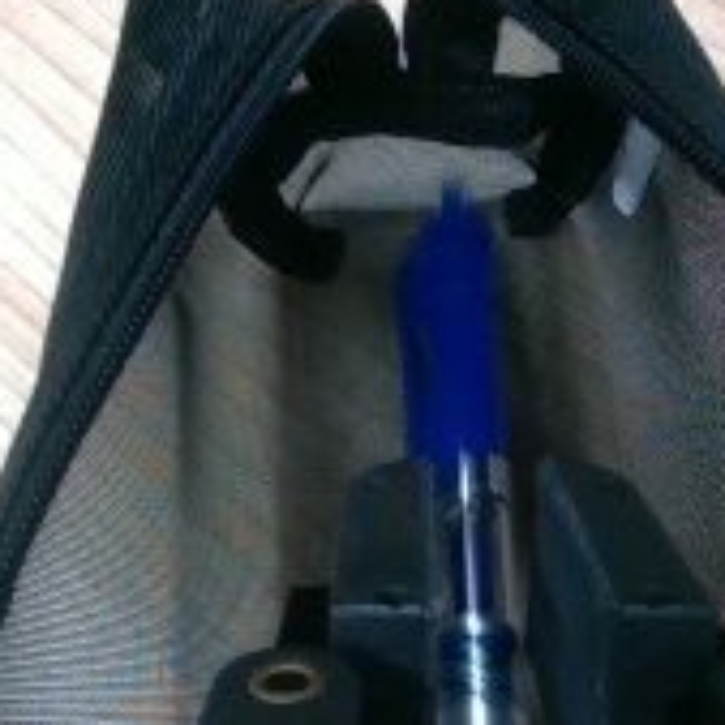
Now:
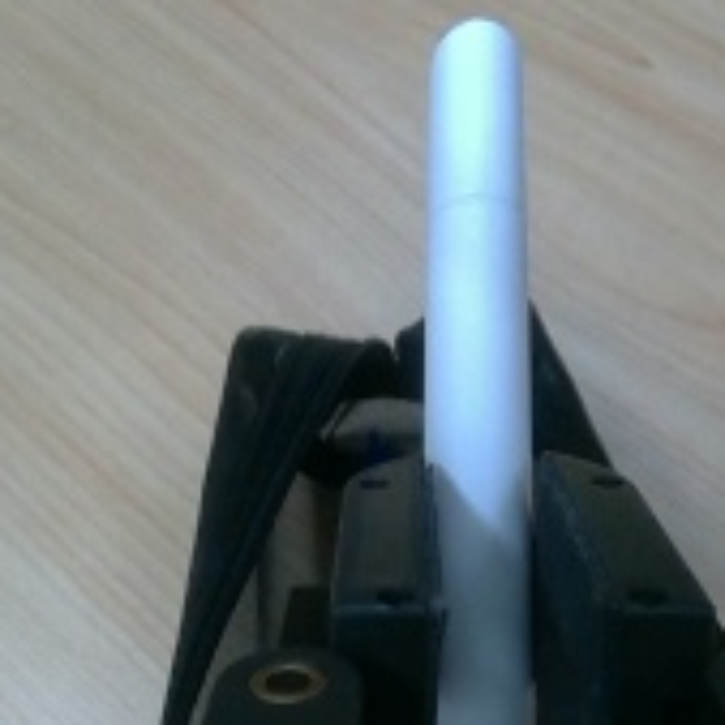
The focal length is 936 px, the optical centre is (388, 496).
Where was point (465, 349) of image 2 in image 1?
moved
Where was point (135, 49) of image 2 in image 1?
out of view
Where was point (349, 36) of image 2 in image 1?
out of view
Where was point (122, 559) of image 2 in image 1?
out of view
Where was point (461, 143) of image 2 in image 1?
out of view
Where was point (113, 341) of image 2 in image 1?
out of view
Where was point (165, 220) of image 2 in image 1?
out of view
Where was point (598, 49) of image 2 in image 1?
out of view
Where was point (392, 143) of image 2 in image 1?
out of view
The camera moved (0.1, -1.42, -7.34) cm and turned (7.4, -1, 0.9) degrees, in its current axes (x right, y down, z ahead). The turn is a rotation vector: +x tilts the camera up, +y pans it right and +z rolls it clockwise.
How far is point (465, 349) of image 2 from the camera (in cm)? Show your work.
Same point in image 1: it moved, so can't triangulate
Depth by eye ≈ 11.5 cm
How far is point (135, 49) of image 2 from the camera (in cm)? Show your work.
Same point in image 1: out of view, so can't triangulate
Depth by eye ≈ 31.2 cm
